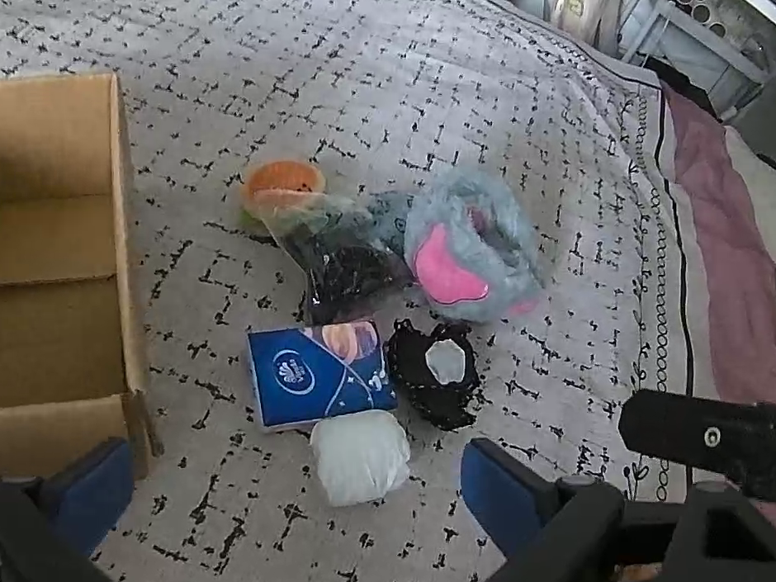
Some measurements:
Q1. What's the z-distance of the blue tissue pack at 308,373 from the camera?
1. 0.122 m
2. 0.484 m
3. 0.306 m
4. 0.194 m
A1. 3.

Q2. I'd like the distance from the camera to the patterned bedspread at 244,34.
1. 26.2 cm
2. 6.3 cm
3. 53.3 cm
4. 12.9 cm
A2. 3.

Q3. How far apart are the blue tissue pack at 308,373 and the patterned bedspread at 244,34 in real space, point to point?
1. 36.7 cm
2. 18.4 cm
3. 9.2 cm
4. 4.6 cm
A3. 1.

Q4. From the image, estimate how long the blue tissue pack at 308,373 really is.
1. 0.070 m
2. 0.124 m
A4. 1.

